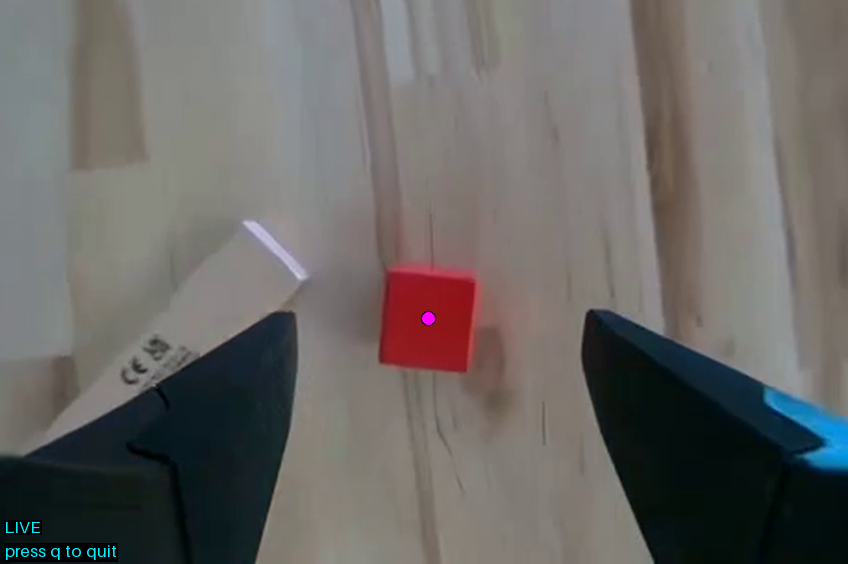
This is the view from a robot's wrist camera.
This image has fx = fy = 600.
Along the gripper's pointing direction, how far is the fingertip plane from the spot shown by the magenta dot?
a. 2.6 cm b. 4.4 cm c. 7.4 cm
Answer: c
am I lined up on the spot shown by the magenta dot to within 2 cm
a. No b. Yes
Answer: a
